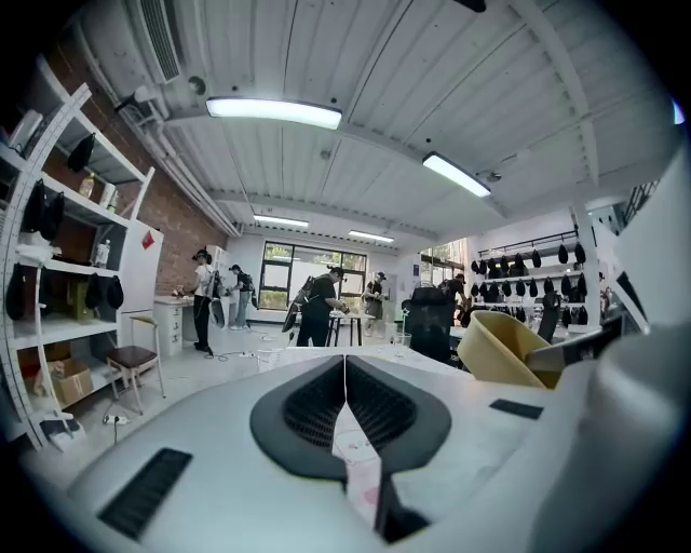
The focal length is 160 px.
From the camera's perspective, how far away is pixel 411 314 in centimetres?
154.1

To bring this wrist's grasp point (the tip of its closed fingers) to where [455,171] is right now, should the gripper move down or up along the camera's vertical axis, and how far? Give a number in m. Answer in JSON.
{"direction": "up", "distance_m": 1.332}

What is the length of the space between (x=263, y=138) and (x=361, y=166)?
4.761 feet

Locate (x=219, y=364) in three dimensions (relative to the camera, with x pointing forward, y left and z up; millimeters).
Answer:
(1740, 1689, -1189)

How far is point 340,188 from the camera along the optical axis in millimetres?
2819

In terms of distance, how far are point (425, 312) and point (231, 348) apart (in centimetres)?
301.0

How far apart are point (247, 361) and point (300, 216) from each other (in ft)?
11.012

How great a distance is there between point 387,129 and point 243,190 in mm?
2677

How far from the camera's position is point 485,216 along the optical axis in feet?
9.468

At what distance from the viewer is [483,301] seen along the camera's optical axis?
99.84 inches

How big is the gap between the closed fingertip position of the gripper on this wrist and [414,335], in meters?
1.621

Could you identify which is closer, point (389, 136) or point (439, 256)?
point (389, 136)

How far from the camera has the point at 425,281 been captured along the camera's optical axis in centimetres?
501.7

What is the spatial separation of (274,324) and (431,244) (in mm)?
5229

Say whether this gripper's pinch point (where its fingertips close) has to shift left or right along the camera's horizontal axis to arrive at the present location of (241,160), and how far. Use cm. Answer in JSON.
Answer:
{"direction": "left", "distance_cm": 164.5}

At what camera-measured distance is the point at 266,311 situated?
439.8 centimetres

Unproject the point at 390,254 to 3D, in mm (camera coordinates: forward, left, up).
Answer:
(5088, -1471, 728)

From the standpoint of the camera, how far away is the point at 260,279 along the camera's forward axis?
14.331ft

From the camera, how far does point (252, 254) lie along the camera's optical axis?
14.242 feet

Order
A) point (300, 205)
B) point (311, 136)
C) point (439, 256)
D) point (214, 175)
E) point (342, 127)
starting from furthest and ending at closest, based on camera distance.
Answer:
point (439, 256) > point (300, 205) > point (214, 175) > point (311, 136) > point (342, 127)

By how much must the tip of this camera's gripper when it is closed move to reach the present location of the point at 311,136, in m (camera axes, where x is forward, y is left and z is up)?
(1.581, 0.428, 1.856)

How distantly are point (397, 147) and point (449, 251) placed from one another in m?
4.715

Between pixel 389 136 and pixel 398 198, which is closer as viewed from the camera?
pixel 389 136

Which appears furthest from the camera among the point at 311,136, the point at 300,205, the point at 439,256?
the point at 439,256

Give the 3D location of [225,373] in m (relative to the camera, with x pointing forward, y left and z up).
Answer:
(1.572, 1.465, -1.185)

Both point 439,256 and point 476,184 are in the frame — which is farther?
point 439,256

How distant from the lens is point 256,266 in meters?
4.358
